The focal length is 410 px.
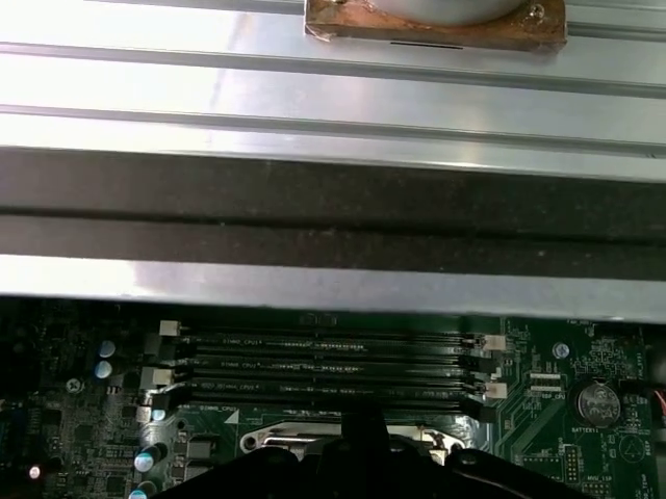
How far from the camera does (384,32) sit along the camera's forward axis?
24.3 centimetres

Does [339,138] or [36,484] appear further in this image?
[339,138]

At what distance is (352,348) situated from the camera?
0.19m

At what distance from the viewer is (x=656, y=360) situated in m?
0.20

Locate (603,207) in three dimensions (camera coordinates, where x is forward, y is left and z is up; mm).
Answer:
(52, -35, 6)

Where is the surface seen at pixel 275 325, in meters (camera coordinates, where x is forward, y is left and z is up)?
(0.194, 0.027, -0.033)

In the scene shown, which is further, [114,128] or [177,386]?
[114,128]

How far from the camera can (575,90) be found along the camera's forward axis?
251 millimetres

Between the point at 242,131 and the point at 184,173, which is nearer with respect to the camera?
the point at 184,173

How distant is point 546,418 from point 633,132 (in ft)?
0.59

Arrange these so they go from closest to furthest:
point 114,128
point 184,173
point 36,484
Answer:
point 184,173 < point 36,484 < point 114,128

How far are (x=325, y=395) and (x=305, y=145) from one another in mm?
138

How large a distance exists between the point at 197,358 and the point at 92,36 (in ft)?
0.67

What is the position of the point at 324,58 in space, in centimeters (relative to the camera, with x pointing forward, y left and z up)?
(24.5, 0.5, 11.7)

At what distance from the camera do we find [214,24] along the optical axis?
0.25 metres

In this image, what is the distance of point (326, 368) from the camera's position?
0.19m

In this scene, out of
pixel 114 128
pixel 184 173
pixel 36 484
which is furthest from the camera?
pixel 114 128

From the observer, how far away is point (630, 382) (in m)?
0.20

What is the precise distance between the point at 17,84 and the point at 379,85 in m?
0.21

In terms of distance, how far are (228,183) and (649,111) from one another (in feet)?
0.98

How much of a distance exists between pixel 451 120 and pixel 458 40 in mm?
50

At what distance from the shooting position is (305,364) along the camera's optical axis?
0.19 m

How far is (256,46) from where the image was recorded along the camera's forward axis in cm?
24.5
